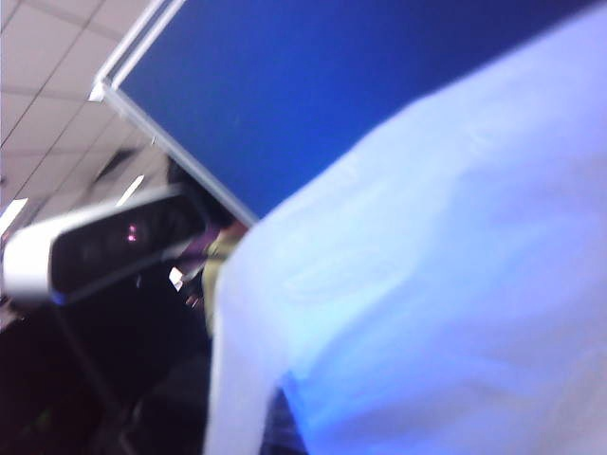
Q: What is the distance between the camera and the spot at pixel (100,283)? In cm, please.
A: 15.5
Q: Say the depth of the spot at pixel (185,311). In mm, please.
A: 188
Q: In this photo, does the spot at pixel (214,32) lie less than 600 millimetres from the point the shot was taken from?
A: Yes
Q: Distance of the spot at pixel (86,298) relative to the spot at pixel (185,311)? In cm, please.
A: 4.3
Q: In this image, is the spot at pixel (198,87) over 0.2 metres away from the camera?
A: Yes
